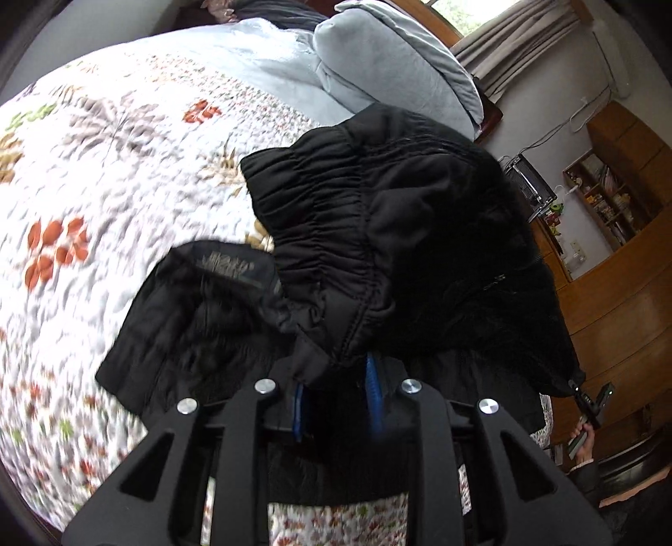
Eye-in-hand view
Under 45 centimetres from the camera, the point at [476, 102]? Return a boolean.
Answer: false
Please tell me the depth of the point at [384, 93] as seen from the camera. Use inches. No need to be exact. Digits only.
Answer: 28
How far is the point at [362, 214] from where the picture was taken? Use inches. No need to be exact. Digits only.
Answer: 4
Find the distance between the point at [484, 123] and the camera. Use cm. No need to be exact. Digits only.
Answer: 160
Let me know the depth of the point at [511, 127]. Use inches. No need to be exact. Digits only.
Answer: 65
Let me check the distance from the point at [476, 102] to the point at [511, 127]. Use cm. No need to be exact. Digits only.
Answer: 146
